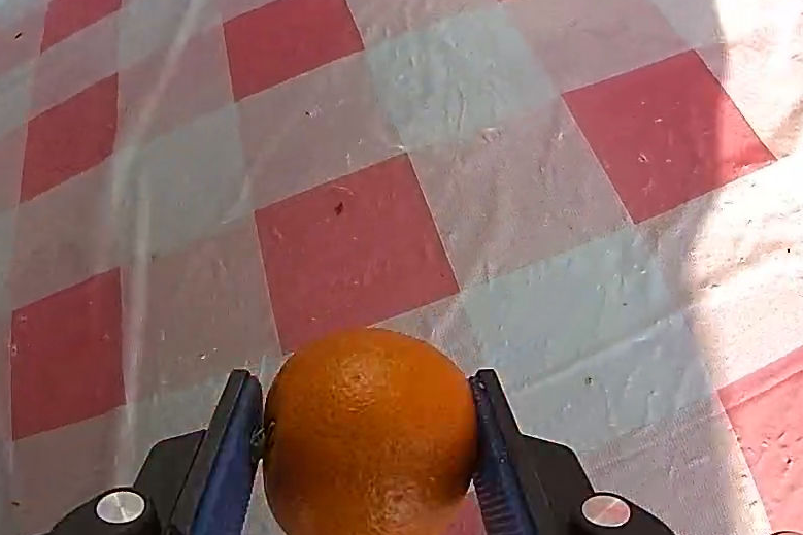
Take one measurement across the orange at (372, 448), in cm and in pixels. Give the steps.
Physical span: about 3.6 cm
Edge pixels: (266, 448), (475, 448)
Apparent span = 475 - 266 = 209 px
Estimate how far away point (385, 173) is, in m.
0.213
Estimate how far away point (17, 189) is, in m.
0.267
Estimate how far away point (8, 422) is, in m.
0.206
